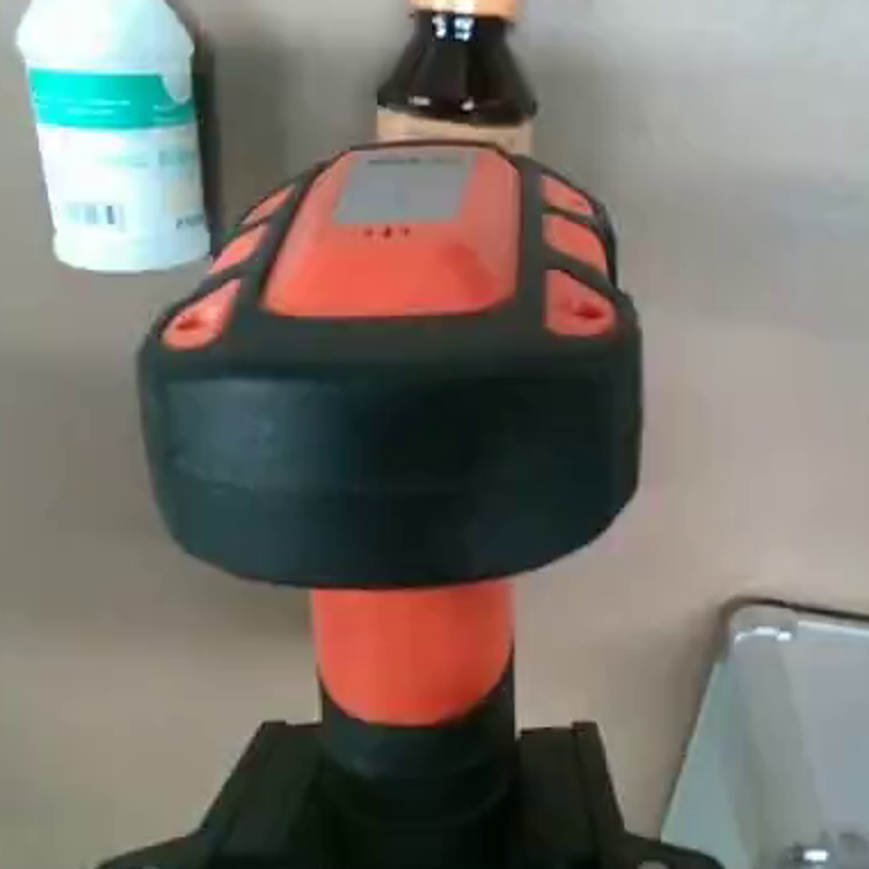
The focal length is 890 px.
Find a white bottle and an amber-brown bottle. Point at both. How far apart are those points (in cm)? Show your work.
White bottle: at (104, 44), depth: about 22.9 cm
Amber-brown bottle: at (456, 85), depth: about 22.8 cm
Gap in the image plane: about 9.3 cm
Depth gap = 22.9 - 22.8 = 0.1 cm
Straight-line distance = sqrt(gap in the image plane^2 + depth gap^2) = sqrt(9.3^2 + 0.1^2) = 9.3 cm
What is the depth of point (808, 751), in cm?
26.9
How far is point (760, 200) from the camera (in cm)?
26.7
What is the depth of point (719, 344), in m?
0.29
